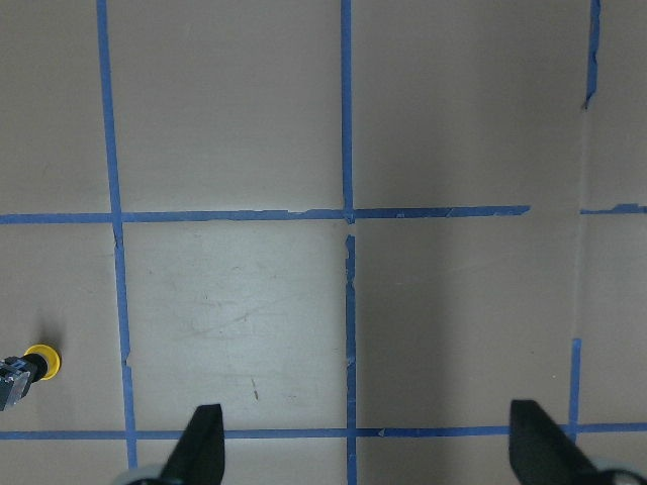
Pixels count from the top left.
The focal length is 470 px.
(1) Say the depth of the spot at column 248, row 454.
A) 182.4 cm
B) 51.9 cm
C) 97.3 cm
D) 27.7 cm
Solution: B
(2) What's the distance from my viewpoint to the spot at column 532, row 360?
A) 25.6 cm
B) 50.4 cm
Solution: B
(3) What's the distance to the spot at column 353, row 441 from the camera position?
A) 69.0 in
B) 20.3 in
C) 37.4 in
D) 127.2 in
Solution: B
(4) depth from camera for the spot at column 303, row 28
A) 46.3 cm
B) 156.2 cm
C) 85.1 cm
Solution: A
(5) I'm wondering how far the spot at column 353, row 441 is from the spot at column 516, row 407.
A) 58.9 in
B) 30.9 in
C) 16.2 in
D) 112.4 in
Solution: C
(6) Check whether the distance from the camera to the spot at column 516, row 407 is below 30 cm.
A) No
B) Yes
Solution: B
